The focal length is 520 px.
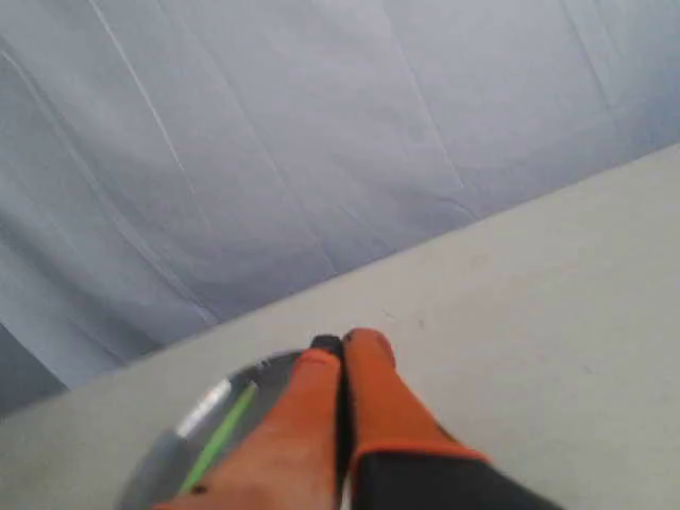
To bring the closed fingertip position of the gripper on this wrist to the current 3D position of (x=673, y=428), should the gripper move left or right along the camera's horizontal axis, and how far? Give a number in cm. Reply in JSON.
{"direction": "right", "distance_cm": 20.7}

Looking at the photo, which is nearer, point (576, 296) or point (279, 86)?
point (576, 296)

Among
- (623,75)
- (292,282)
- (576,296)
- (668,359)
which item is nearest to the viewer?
(668,359)

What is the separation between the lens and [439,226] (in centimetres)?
80.6

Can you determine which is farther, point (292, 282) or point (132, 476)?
point (292, 282)

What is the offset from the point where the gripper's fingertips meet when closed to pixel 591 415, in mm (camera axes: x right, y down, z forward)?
(173, 93, 242)

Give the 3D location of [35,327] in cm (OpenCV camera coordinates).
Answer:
(-55.3, 17.2, 96.5)

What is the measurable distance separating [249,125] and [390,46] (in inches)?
9.16

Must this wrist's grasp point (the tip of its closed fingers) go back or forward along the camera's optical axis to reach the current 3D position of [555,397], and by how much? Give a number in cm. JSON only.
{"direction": "forward", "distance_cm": 26.8}

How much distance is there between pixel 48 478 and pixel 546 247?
0.635m

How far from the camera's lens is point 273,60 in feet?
2.396

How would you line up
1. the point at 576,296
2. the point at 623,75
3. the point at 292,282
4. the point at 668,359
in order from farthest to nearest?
the point at 292,282
the point at 623,75
the point at 576,296
the point at 668,359

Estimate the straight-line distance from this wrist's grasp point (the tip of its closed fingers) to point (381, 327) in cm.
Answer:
46.5

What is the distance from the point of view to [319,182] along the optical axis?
80.3 cm

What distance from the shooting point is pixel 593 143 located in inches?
29.00

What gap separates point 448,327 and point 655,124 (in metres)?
0.447

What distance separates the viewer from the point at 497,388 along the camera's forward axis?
0.423 metres

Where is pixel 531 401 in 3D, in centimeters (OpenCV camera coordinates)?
(14.5, 12.6, 39.6)

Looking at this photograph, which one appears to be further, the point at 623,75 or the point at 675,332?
the point at 623,75

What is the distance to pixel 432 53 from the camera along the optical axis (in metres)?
0.708

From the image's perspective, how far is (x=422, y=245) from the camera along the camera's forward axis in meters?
0.712

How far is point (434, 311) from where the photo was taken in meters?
0.560

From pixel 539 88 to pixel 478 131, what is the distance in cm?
9.4

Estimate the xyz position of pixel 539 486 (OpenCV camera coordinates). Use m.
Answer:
(0.127, 0.160, 0.334)

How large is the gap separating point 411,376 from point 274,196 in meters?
0.423

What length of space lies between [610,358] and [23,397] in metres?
1.056

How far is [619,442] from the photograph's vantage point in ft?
1.098
